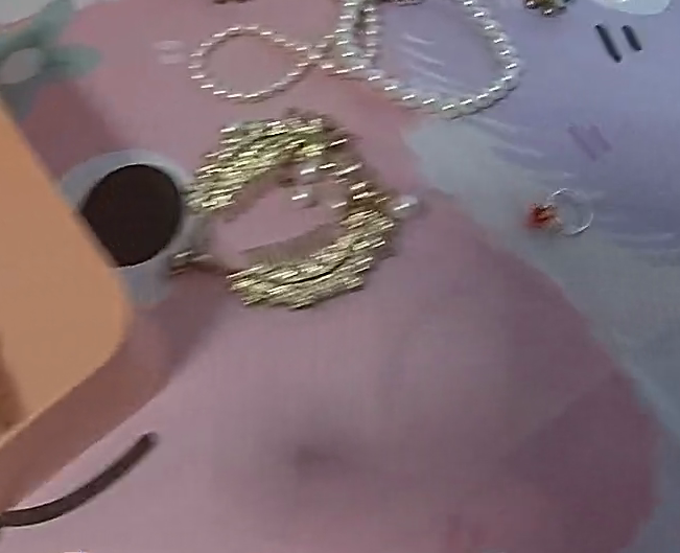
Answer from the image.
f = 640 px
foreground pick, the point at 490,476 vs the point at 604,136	point at 490,476
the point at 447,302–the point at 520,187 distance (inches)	2
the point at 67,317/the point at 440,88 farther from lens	point at 440,88
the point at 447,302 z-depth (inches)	8
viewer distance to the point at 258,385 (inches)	8
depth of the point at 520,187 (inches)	9
